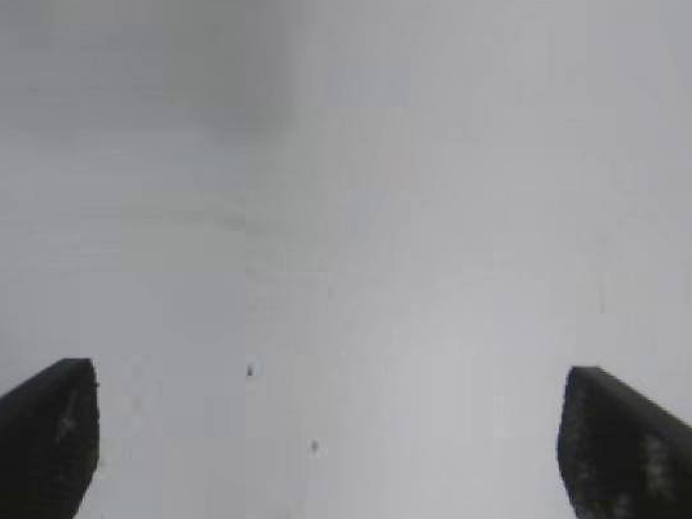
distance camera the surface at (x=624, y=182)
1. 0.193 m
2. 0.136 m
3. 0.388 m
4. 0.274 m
4.
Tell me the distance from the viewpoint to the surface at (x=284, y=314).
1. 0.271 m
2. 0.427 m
1.
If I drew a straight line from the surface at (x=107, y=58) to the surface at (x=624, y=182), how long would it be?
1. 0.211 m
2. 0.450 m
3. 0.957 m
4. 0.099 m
1.
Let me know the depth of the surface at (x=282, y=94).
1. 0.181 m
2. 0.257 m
2.
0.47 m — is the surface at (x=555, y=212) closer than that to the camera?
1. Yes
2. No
1.
